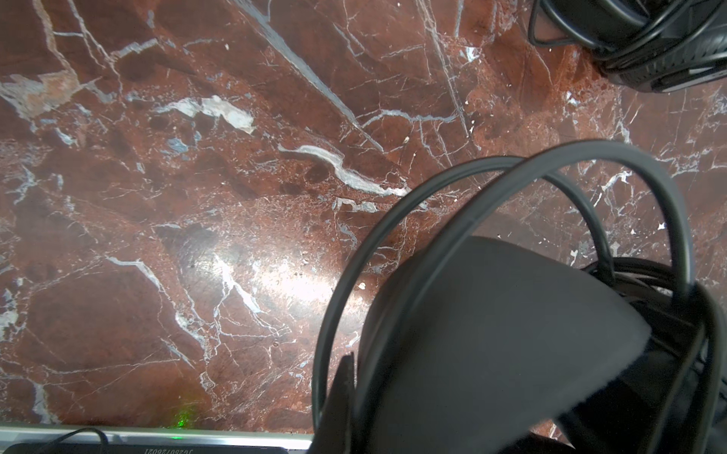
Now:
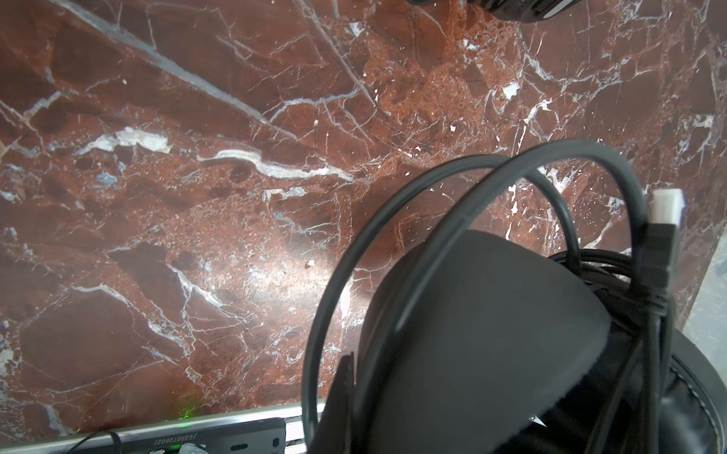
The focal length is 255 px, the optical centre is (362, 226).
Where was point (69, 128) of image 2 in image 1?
[154, 81]
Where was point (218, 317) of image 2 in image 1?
[251, 323]
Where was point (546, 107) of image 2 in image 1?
[625, 179]
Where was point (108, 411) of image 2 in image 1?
[103, 404]
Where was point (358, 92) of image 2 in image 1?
[456, 119]
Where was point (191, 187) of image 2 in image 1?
[263, 176]
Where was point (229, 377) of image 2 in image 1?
[243, 392]
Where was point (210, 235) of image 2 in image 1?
[268, 233]
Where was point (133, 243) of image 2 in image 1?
[185, 222]
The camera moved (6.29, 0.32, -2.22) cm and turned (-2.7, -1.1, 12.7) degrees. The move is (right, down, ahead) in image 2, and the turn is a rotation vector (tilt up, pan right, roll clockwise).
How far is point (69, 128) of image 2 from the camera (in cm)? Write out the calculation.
In image 1: (154, 81)
Lens distortion: small, but non-square pixels can throw off triangulation
Depth by eye ≈ 17.4 cm
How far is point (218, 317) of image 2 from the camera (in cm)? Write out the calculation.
In image 1: (251, 323)
Lens distortion: small
Without the rotation = (251, 323) rotated by (2.7, 1.1, -12.7) degrees = (281, 330)
Parallax in x = 281 − 218 = 63 px
Pixels from centre = 281 − 362 = -81 px
Depth = (focal length × move right − pixels from centre × move ahead) ÷ parallax = (255 × 6.29 − (-81) × (-2.22)) ÷ 63 = (1603.95 − 179.82) ÷ 63 = 1424.13 ÷ 63 = 22.6 cm
